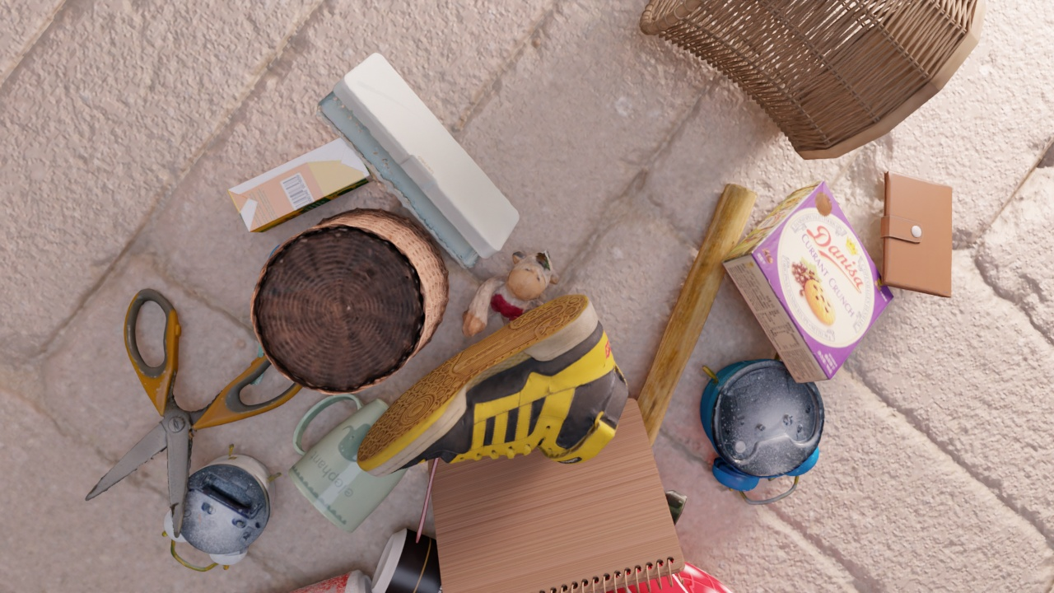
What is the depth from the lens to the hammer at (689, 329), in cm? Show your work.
Edges: (746, 186), (644, 427)
True size across the view ≈ 25.6 cm
Size in pixels = sqrt((746 - 644)^2 + (427 - 186)^2) = 262 px
Focal length ≈ 760 px
Distance = focal length * true size / size in pixels = 760 * 25.6 / 262 = 74.3 cm
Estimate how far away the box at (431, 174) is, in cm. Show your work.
Edges: (345, 74), (500, 250)
True size across the view ≈ 20.8 cm
Size in pixels = sqrt((500 - 345)^2 + (250 - 74)^2) = 235 px
Distance = focal length * true size / size in pixels = 760 * 20.8 / 235 = 67.3 cm
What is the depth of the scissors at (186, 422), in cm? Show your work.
Edges: (269, 361), (172, 517)
True size across the view ≈ 16.4 cm
Size in pixels = sqrt((269 - 172)^2 + (517 - 361)^2) = 184 px
Distance = focal length * true size / size in pixels = 760 * 16.4 / 184 = 67.7 cm
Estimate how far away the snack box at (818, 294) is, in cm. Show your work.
Edges: (767, 215), (852, 352)
True size across the view ≈ 15.6 cm
Size in pixels = sqrt((852 - 767)^2 + (352 - 215)^2) = 161 px
Distance = focal length * true size / size in pixels = 760 * 15.6 / 161 = 73.6 cm
